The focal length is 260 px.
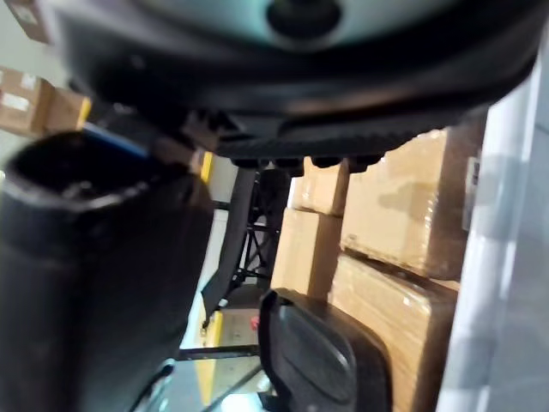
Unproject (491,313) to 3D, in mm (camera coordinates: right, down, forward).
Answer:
(154, 74, 186)

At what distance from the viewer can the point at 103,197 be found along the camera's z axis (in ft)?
0.156

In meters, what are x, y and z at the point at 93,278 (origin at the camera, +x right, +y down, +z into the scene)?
(-0.037, 0.013, 0.052)

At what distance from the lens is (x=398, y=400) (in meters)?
0.269

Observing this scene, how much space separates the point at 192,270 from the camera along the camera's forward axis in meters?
0.080

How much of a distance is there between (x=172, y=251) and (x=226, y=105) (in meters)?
0.040

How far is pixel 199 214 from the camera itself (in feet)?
0.236

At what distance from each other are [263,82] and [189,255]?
5.1 centimetres

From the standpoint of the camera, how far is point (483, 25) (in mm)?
40

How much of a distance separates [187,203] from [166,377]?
70mm

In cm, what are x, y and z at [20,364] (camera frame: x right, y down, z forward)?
(-5.4, 3.2, 5.2)

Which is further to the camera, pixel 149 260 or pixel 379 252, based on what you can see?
pixel 379 252

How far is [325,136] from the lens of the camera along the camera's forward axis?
0.065m

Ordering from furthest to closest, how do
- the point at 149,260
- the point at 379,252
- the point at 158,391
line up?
the point at 379,252 > the point at 158,391 > the point at 149,260

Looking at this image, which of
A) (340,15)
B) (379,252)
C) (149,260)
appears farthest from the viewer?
(379,252)

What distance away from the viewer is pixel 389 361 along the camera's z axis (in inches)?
11.27

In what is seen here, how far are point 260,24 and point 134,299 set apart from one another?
65 mm

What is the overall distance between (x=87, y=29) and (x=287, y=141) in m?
0.044

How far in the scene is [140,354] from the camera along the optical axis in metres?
0.074

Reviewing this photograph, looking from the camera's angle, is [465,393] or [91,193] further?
[465,393]

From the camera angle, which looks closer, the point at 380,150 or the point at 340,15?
the point at 340,15

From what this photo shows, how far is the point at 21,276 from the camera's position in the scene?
47mm

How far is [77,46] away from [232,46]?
0.028 metres
